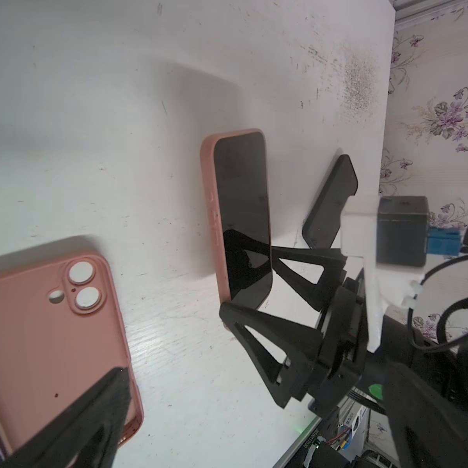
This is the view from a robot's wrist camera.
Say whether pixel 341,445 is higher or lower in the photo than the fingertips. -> In the photo, pixel 341,445 appears lower than the fingertips.
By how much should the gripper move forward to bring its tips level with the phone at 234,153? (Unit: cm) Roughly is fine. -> Something like 14 cm.
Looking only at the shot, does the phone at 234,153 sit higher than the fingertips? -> Yes.
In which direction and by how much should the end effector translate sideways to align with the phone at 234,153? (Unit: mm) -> Probably 19 mm to the left.
